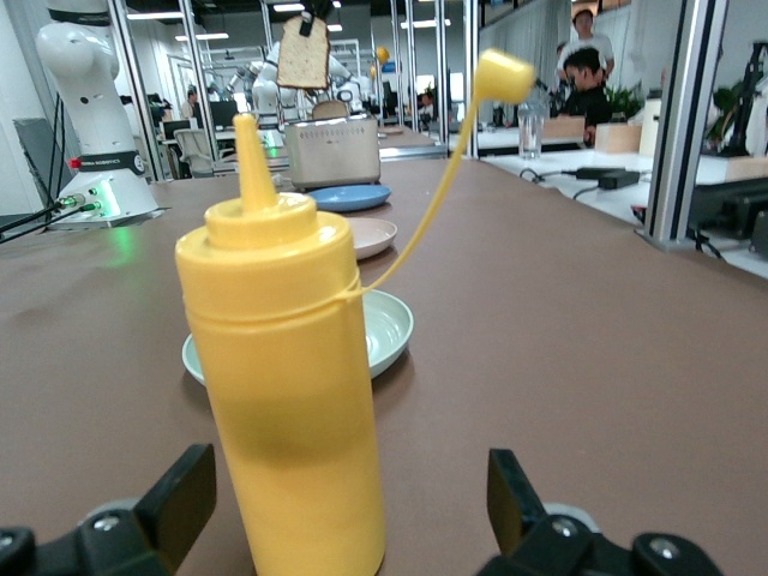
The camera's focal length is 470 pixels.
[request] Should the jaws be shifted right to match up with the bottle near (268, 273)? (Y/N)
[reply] N
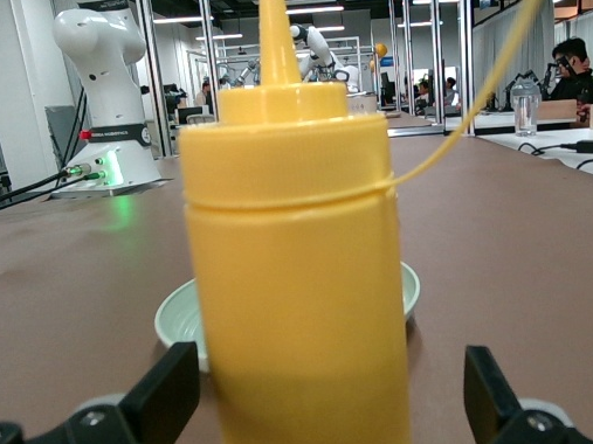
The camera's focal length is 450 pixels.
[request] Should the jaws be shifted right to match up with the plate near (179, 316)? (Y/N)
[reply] N
